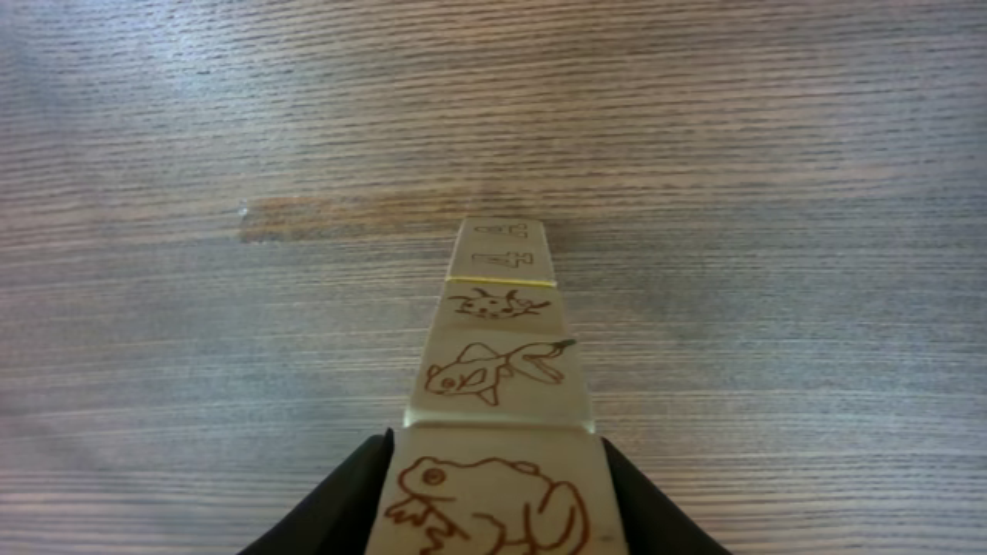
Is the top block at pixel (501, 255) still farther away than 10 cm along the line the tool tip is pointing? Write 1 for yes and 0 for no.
0
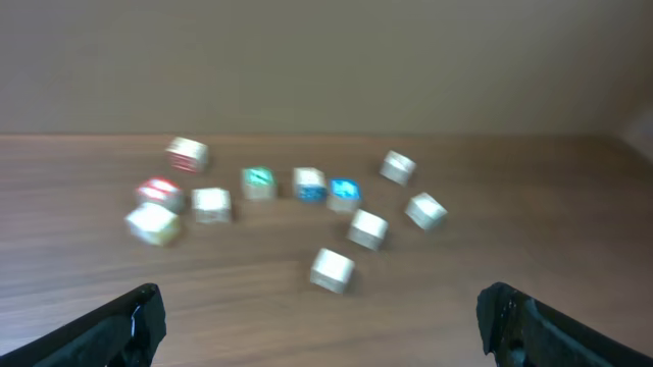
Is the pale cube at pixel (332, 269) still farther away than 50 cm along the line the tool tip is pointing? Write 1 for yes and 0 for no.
0
